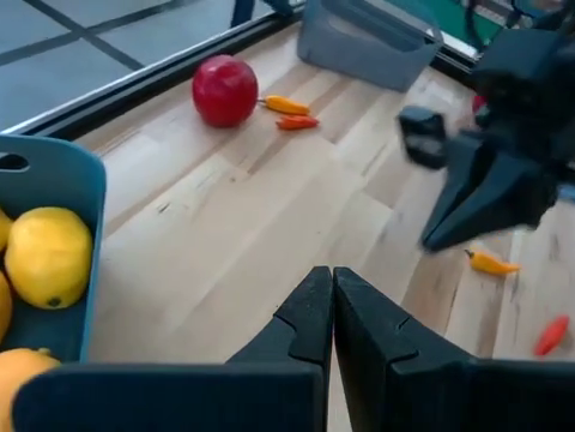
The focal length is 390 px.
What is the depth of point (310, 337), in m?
0.065
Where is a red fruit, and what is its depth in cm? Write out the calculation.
Pixel: (227, 90)
Edge pixels: (225, 55), (225, 126)
Size in pixels = 126 - 55 = 71 px
Physical size ≈ 6.9 cm
Distance from the camera = focal length × physical size / size in pixels = 390 × 6.9 / 71 = 37.9 cm
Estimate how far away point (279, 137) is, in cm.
42.6
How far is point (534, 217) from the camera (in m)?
0.255
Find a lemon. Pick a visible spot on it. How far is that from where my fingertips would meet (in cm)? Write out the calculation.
Where the fingertips would meet: pixel (335, 287), depth ≈ 11.0 cm
Lemon: pixel (48, 257), depth ≈ 22.1 cm
Ahead = object depth - fingertip depth = 22.1 - 11.0 = 11.1 cm
Right of the fingertips ≈ -15.4 cm
Down from the fingertips ≈ 0.3 cm
Total distance = √(ahead² + right² + down²) = √(11.1² + (-15.4)² + 0.3²) = 19.0 cm
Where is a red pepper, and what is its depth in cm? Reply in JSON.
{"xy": [554, 334], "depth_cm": 34.8}
